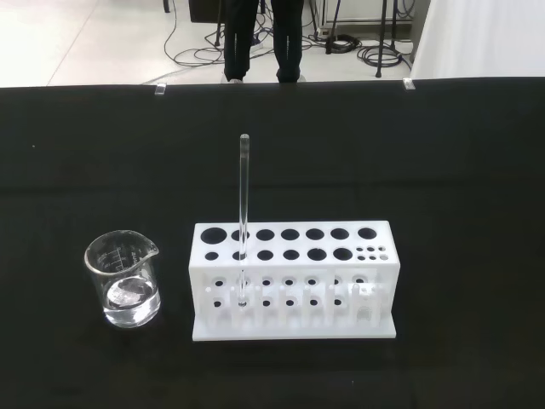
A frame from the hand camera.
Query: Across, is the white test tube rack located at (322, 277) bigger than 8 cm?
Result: yes
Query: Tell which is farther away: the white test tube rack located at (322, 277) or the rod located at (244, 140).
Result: white test tube rack
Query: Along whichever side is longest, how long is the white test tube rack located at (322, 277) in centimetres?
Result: 22.7
